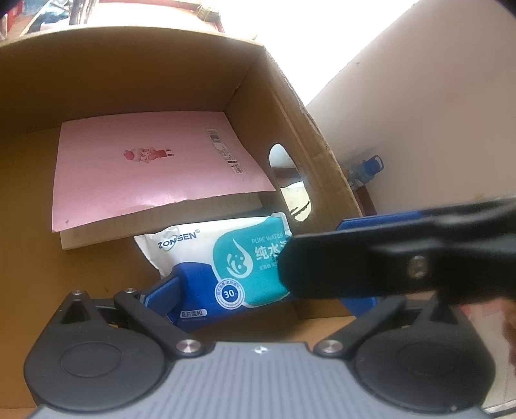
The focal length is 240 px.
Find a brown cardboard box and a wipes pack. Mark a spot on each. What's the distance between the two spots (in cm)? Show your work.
Brown cardboard box: at (183, 64), depth ~ 20.6 cm
Wipes pack: at (221, 268), depth ~ 13.6 cm
Difference across the image ~ 19.8 cm
Depth difference = 20.6 - 13.6 = 7.0 cm
Straight-line distance = sqrt(difference across the image**2 + depth difference**2) = sqrt(19.8**2 + 7.0**2) = 21.0 cm
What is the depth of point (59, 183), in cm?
13.8
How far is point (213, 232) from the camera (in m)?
0.141
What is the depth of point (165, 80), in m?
0.214
